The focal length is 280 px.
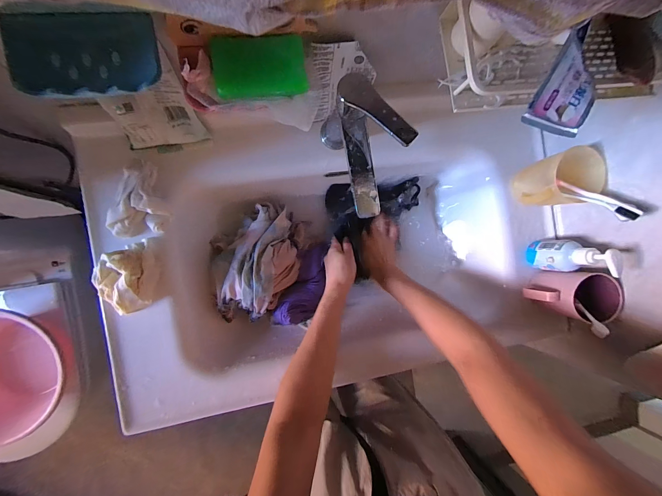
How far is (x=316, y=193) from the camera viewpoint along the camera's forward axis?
1.962 ft

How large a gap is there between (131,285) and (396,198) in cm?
49.5

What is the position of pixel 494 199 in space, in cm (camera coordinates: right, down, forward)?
(31.7, -9.4, 55.0)

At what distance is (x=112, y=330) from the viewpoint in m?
0.442

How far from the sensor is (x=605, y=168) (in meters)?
0.446

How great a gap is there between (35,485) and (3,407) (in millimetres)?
894

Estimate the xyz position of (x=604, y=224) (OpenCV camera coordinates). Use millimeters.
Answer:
(446, -39, 462)

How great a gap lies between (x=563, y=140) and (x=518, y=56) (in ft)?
0.735

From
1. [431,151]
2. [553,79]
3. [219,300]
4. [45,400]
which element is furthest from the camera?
[45,400]

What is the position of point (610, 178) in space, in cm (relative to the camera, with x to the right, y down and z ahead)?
(44.0, -10.9, 44.5)

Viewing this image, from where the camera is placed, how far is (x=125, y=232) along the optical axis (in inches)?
16.98

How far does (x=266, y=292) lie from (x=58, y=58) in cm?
38.0

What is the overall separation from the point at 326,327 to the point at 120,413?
0.343m

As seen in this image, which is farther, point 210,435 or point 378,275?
point 210,435

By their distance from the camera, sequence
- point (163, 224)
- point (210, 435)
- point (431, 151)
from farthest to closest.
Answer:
point (210, 435)
point (431, 151)
point (163, 224)

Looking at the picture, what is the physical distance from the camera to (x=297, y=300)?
1.781 ft

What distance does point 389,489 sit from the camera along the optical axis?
16.47 inches

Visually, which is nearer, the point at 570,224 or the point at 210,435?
the point at 570,224

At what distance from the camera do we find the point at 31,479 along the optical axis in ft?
4.010

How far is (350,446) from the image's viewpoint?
531 millimetres

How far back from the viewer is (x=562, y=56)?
0.312m

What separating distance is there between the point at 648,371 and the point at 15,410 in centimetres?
135.5

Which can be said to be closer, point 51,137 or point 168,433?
point 51,137
